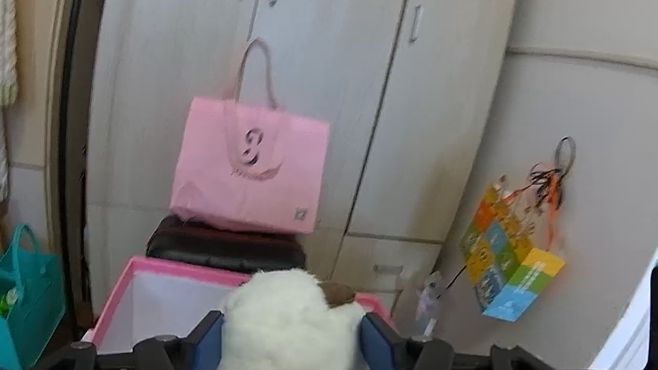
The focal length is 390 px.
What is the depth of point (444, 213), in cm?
110.3
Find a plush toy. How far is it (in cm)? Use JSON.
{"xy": [293, 364], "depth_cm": 13.3}
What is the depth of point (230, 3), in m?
0.750
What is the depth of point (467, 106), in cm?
95.8
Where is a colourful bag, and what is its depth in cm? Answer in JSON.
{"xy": [250, 167], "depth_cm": 81.1}
